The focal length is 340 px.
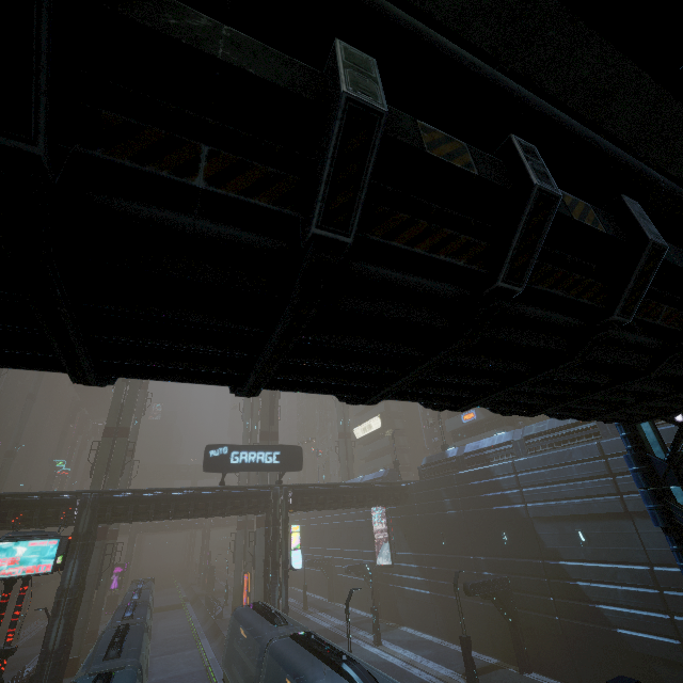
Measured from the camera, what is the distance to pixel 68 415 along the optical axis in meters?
76.3

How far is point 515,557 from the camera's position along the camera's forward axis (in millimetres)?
23312

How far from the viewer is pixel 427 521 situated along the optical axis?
3095 centimetres

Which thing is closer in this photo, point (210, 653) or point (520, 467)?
point (520, 467)

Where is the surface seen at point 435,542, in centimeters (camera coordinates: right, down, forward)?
(828, 1763, 2992)

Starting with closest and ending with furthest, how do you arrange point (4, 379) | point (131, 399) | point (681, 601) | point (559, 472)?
point (681, 601) < point (559, 472) < point (131, 399) < point (4, 379)

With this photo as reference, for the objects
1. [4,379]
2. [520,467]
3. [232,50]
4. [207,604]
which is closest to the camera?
[232,50]

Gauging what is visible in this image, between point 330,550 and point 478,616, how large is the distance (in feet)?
87.9

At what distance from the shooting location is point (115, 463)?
3331 cm

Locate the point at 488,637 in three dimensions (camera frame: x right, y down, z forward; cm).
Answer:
(1036, 2091, 2411)

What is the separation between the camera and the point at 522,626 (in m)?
22.0

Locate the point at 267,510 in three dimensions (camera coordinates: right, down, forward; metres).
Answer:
(-6.16, 14.05, 28.38)

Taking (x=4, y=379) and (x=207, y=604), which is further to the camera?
(x=4, y=379)

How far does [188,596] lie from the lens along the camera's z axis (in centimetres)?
6334

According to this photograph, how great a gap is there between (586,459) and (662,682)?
9.83 m

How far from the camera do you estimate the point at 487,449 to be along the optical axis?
2684 centimetres

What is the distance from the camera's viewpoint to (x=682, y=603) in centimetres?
1543

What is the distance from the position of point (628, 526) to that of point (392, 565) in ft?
74.7

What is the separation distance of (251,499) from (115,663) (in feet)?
38.7

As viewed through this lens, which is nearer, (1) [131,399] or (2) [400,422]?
(1) [131,399]

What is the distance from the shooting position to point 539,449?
22953 mm

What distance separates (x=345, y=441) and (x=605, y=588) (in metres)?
40.5

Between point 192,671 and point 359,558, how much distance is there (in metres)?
19.1
